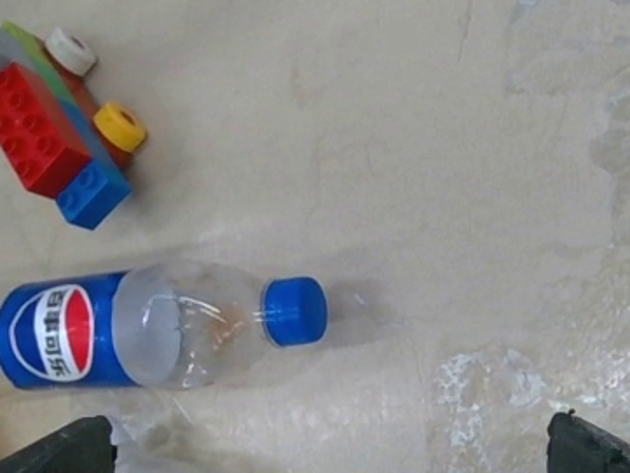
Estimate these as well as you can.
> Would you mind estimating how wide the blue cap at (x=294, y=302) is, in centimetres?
2.8 cm
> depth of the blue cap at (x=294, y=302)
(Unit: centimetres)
32.6 cm
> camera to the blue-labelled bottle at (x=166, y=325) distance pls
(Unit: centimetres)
34.2 cm
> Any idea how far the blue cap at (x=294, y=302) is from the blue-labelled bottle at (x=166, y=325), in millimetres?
61 mm
